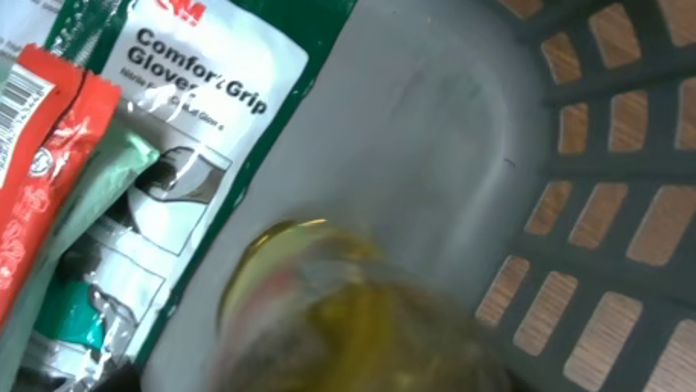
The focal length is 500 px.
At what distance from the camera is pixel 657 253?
0.13 meters

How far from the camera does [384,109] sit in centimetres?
18.9

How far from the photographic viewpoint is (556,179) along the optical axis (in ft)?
0.60

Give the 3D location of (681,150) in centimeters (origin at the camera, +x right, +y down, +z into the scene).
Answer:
(8.8, -1.2, 13.8)

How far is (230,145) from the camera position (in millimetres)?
170

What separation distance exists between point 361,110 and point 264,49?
4.2 cm

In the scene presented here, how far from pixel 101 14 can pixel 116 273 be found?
0.09 meters

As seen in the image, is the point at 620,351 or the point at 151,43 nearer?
the point at 620,351

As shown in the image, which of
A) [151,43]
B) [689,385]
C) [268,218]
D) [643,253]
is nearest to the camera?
[689,385]

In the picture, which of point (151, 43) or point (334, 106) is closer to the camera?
point (151, 43)

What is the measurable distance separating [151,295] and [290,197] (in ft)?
0.20

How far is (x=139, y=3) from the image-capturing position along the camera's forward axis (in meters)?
0.16

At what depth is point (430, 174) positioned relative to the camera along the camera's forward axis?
19.5cm

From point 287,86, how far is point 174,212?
0.195 ft

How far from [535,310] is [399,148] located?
0.07m

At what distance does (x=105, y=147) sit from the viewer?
0.14 meters

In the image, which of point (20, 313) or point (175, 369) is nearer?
point (20, 313)

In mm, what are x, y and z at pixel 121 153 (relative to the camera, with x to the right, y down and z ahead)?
(-68, -13, 142)

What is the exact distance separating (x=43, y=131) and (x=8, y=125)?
1.1 centimetres

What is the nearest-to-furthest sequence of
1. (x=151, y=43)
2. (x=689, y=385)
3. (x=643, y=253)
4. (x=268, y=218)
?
1. (x=689, y=385)
2. (x=643, y=253)
3. (x=151, y=43)
4. (x=268, y=218)

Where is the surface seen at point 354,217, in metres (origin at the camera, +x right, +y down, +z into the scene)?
(0.002, 0.008, 0.190)

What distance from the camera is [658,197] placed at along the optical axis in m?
0.14

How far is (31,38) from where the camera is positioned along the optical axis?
15.2cm
